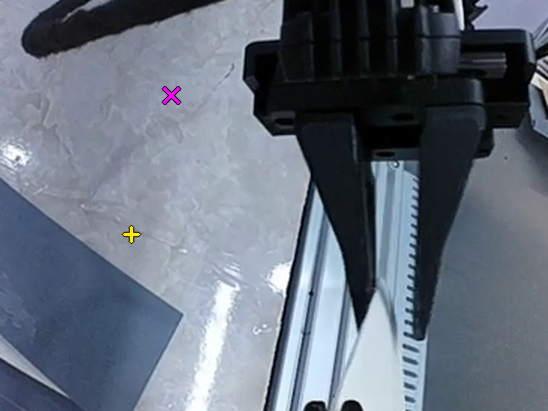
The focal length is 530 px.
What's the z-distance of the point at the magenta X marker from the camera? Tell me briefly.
Around 416 mm.
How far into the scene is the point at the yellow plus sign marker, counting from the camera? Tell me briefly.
Estimated at 349 mm.
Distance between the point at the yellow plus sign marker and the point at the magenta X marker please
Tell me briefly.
~128 mm
